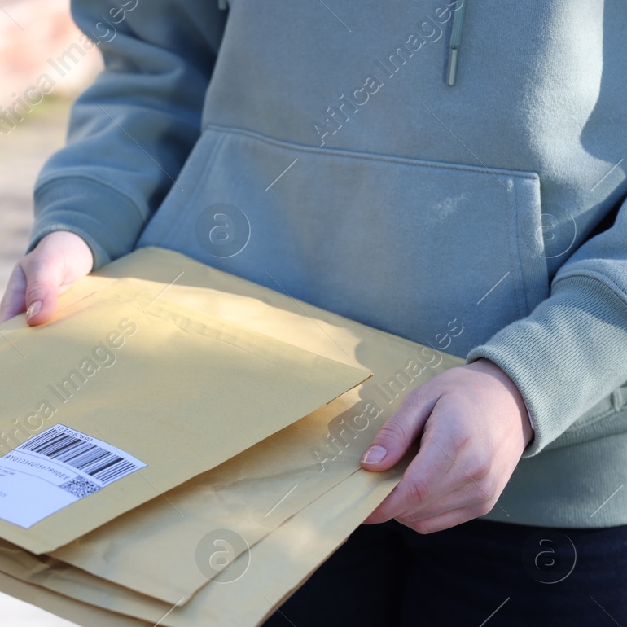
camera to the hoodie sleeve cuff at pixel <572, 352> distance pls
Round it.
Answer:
roughly 1.03 m
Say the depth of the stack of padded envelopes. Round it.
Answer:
roughly 1.04 m
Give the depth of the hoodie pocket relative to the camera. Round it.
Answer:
roughly 1.13 m
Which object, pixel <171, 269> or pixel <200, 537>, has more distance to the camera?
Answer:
pixel <171, 269>
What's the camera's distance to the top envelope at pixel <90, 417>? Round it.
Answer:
roughly 1.08 m
